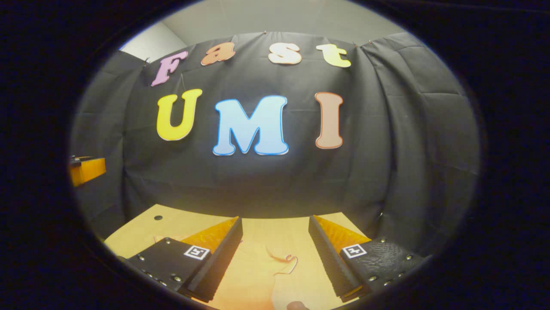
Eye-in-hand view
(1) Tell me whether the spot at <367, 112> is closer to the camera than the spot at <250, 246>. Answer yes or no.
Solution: no
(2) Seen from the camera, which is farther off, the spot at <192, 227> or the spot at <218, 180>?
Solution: The spot at <218, 180> is deeper.
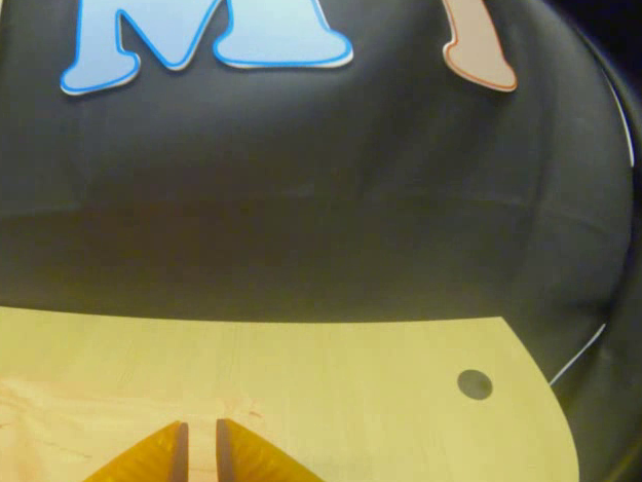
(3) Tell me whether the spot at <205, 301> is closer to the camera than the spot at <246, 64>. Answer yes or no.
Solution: no
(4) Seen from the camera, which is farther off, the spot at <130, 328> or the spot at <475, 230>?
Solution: The spot at <475, 230> is deeper.
